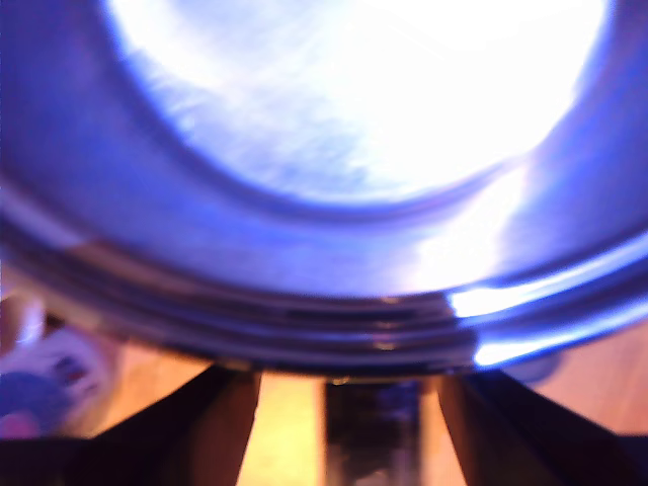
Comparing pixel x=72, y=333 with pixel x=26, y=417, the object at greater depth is pixel x=72, y=333.
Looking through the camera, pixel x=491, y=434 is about nine centimetres away.
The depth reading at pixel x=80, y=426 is twenty centimetres.
